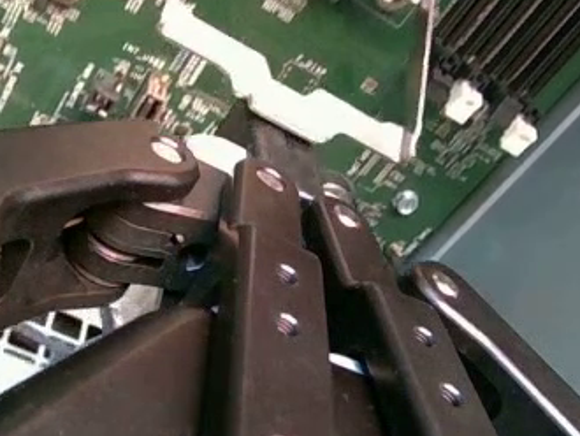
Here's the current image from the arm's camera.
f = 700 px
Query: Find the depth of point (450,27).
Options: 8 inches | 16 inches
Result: 8 inches
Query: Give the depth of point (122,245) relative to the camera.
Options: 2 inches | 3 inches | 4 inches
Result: 4 inches
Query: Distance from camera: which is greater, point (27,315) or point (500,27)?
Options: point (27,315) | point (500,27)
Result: point (500,27)
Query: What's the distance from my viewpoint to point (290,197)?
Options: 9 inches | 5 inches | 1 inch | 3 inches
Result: 5 inches
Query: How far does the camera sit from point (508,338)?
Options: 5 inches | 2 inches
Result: 5 inches
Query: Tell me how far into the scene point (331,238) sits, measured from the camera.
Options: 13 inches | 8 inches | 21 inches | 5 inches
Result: 5 inches
